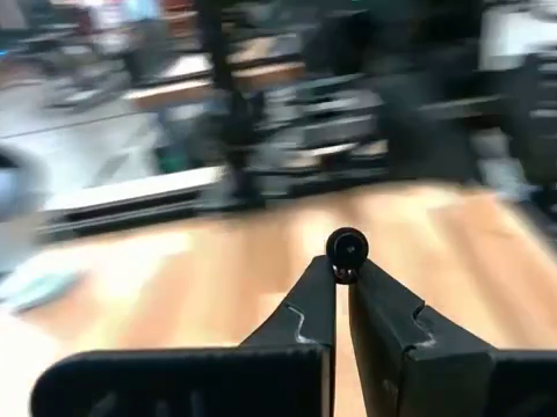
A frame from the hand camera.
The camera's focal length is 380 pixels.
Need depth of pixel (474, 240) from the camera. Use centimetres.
It's about 42.3 centimetres away.

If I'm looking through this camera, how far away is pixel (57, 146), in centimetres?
Maybe 411.6 centimetres.

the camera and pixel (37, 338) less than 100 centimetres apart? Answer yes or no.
Yes

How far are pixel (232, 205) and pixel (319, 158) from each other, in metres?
0.156 metres or so.

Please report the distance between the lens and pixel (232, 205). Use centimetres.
I'd say 59.0 centimetres.

